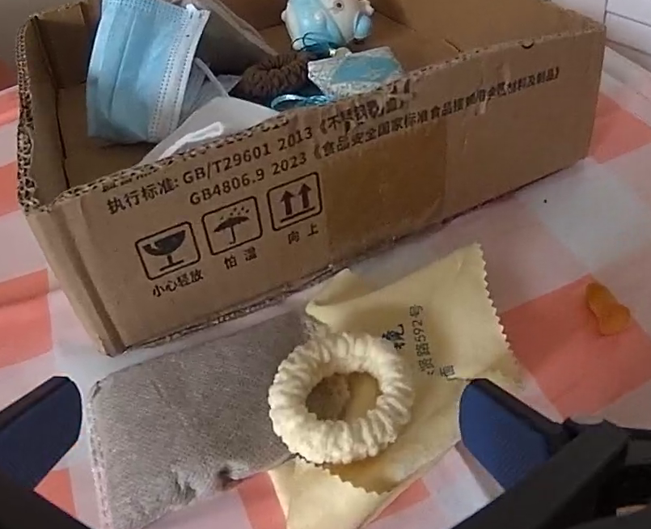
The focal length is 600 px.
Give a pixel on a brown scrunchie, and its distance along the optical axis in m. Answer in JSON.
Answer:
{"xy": [271, 77], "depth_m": 0.309}

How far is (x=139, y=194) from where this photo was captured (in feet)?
0.597

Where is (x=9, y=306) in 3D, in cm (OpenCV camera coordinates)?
(-14.3, 2.0, 24.7)

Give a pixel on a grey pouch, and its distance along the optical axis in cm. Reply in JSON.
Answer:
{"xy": [175, 441], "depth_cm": 17.9}

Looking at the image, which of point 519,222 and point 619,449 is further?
point 519,222

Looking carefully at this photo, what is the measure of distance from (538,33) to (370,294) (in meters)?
0.171

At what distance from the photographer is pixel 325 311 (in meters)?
0.216

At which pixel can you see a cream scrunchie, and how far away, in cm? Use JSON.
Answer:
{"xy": [340, 395], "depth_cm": 19.0}

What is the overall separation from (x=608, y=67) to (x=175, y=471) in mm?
370

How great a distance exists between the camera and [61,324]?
0.786 ft

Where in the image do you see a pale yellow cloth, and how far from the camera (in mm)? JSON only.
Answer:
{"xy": [408, 336], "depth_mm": 213}

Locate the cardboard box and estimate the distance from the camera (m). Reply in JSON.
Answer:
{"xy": [361, 175], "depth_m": 0.223}

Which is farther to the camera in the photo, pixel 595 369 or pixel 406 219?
pixel 406 219

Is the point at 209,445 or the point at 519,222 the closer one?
the point at 209,445

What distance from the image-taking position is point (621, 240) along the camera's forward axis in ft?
0.832

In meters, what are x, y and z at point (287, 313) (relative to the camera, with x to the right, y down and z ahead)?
(-0.014, 0.018, 0.220)

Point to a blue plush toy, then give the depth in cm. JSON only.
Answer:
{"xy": [327, 14], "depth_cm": 33.8}

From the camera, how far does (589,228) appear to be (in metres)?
0.261

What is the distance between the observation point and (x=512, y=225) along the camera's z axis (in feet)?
0.875

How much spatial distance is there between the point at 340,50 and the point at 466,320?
0.588 ft

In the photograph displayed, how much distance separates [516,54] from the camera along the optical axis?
8.69 inches

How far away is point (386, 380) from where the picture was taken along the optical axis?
184mm

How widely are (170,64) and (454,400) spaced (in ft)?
0.705
